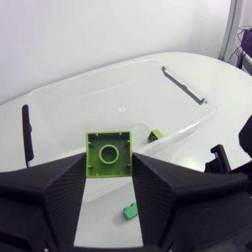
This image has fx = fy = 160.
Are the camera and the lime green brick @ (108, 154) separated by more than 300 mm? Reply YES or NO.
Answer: NO
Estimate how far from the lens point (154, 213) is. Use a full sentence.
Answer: The distance between the lens and point (154, 213) is 59 mm.
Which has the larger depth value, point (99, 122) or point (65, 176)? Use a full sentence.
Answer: Ranking point (99, 122) and point (65, 176) by depth, the farther comes out as point (99, 122).
